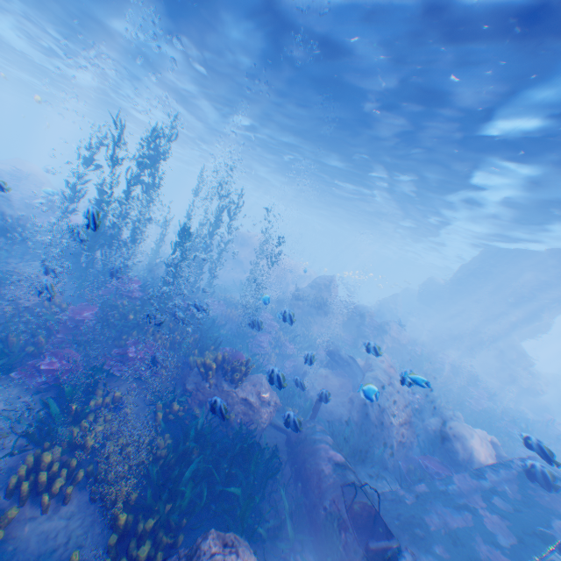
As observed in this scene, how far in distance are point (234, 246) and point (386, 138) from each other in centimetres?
1763

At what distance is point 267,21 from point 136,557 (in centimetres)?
1470

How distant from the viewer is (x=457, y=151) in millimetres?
13398

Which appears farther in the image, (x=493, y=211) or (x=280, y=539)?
(x=493, y=211)

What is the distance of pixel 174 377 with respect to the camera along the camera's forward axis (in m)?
8.92

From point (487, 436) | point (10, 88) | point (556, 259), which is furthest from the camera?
point (10, 88)

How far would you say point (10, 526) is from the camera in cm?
439

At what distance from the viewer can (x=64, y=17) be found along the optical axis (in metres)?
15.3

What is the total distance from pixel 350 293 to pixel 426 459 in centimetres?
2577

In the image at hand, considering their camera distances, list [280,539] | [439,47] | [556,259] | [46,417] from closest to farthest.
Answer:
1. [280,539]
2. [46,417]
3. [439,47]
4. [556,259]

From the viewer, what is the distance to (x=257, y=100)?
636 inches

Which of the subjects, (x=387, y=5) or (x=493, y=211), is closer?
(x=387, y=5)

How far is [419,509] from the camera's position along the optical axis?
6.95m

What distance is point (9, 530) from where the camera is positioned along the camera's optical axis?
171 inches

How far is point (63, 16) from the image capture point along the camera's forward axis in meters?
15.2

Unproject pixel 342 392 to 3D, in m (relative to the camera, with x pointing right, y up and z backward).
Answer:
(2.81, -5.09, -12.77)

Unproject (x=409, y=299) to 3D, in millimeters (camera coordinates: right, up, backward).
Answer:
(18149, -2646, -39375)

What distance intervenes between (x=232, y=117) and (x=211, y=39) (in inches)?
325

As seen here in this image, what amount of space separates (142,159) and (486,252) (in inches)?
1228

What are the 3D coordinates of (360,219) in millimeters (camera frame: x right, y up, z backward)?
(11357, 8626, -39719)

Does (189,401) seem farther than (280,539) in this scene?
Yes

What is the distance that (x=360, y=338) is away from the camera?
19.8 m

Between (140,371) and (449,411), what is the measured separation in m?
13.5
